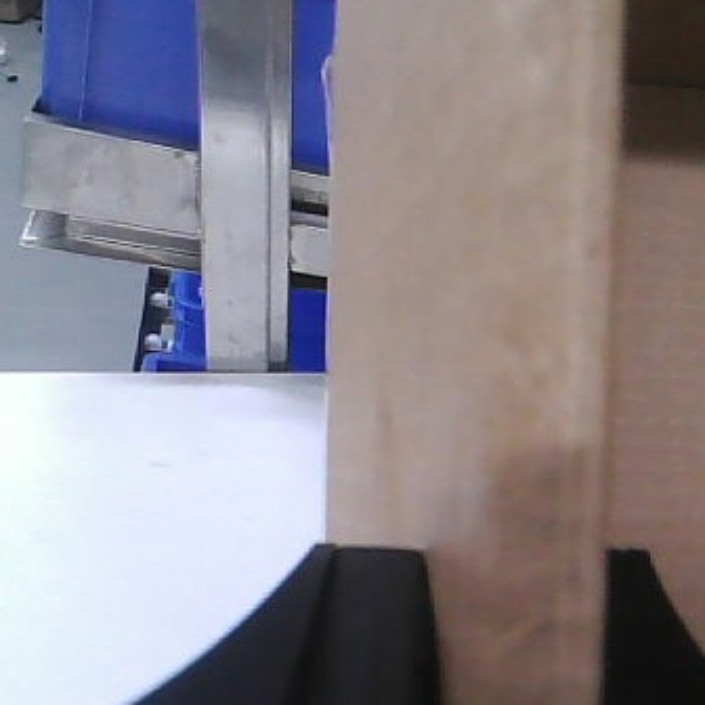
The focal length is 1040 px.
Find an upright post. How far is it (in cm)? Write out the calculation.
Location: (246, 135)
Edge pixels: (200, 148), (290, 148)
Apparent span = 290 - 200 = 90 px
True span ≈ 6.5 cm
Distance from the camera = focal length * true span / apparent span = 1040 * 6.5 / 90 = 75.1 cm
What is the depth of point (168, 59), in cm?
77.9
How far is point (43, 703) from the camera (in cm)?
54.0
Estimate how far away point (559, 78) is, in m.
0.08
